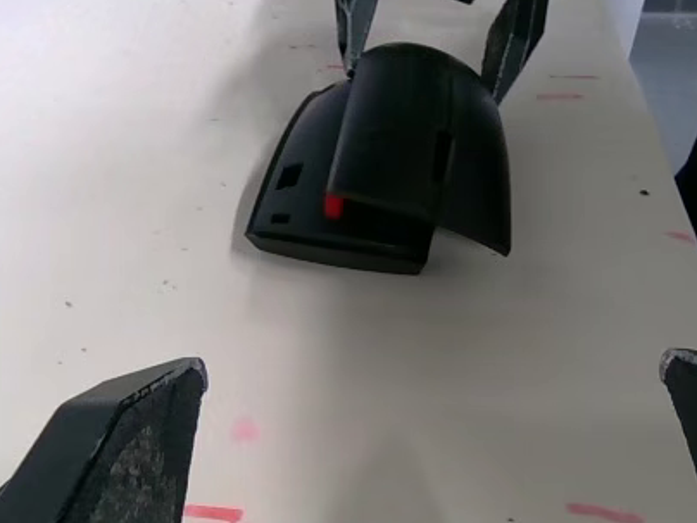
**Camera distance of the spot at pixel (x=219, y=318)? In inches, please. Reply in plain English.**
Measured from the camera, the spot at pixel (x=219, y=318) is 7.8 inches away.

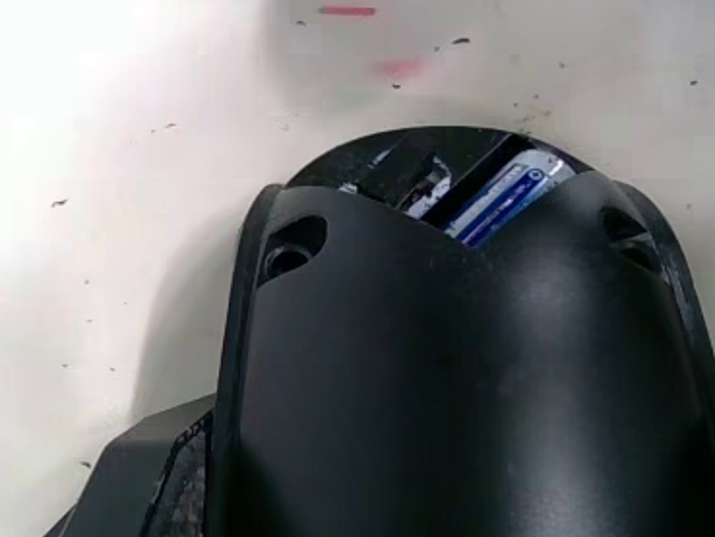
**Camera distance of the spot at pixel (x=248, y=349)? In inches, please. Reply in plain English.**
Measured from the camera, the spot at pixel (x=248, y=349) is 3.5 inches away.

